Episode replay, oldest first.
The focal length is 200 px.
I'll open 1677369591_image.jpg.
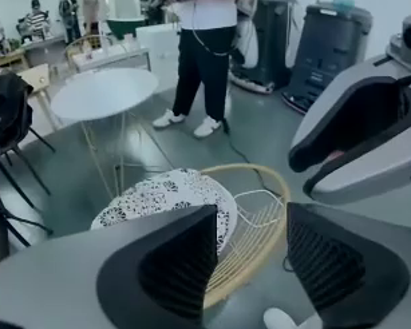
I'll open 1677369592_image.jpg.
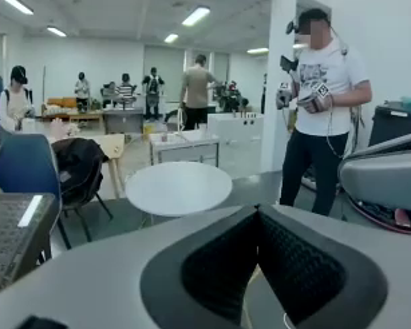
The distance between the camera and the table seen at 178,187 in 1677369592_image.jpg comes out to 1.072 m.
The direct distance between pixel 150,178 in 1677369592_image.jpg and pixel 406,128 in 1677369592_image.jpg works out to 1.893 m.
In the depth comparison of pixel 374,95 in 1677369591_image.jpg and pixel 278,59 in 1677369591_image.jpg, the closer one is pixel 374,95 in 1677369591_image.jpg.
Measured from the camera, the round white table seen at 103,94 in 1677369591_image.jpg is 0.851 m away.
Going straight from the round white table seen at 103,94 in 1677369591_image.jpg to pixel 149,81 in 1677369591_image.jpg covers 0.218 m.
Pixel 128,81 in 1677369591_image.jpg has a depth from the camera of 0.936 m.
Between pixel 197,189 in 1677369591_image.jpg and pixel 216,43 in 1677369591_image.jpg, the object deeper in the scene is pixel 216,43 in 1677369591_image.jpg.
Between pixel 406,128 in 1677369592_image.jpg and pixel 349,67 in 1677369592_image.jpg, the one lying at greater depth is pixel 406,128 in 1677369592_image.jpg.
